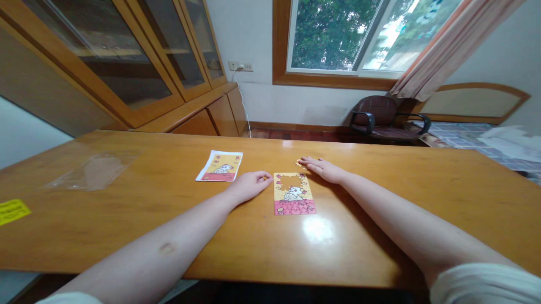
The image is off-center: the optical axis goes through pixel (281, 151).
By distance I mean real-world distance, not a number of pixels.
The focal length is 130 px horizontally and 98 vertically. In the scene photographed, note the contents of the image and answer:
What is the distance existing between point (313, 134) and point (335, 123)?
1.257 feet

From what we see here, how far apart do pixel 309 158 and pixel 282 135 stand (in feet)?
4.84

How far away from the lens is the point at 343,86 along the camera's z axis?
149.2cm

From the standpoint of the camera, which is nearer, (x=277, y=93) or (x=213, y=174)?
(x=213, y=174)

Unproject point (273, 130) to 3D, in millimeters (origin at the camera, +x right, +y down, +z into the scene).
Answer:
(-117, -419, 1951)

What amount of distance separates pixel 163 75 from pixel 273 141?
2.486 feet

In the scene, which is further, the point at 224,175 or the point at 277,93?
the point at 277,93

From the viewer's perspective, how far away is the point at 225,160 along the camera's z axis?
0.45 meters

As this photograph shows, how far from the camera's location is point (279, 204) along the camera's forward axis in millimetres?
335

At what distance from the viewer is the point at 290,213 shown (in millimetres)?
317

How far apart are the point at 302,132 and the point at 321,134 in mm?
277

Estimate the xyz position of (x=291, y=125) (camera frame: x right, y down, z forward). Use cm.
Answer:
(14.9, -52.1, 199.9)

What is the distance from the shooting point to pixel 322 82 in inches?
56.06

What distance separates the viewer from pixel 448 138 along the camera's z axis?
1214 mm

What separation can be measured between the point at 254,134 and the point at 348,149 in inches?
60.94

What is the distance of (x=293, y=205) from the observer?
1.094ft

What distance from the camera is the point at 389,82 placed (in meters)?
1.42

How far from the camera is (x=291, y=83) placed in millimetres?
1446

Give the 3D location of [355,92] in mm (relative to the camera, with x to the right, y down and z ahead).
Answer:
(879, -944, 1572)

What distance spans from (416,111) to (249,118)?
1.95 metres
